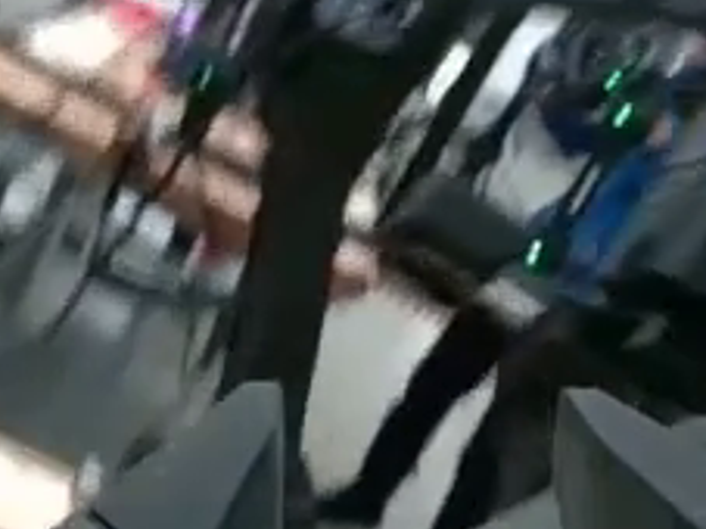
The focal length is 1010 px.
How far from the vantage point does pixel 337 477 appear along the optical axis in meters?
2.573

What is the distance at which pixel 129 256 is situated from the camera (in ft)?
8.647

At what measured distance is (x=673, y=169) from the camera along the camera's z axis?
348 mm

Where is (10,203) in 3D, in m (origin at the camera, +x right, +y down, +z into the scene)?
(-0.858, -0.152, 2.501)

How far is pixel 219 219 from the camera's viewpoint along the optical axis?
4.999 feet

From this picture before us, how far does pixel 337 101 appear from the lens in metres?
0.534

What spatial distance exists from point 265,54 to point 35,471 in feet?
1.205

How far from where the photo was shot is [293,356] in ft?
1.784

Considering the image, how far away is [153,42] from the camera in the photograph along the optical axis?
81.92 inches

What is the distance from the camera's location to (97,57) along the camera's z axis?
71.08 inches

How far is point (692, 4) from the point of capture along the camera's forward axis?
366mm

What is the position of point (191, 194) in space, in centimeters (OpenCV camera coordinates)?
(-24.4, -10.5, 151.0)

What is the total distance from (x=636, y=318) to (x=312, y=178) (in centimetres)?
25.0

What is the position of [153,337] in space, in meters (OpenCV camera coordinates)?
(-0.538, 0.197, 2.706)

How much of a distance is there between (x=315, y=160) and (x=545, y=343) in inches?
9.70

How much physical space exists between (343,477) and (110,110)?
1.323 m
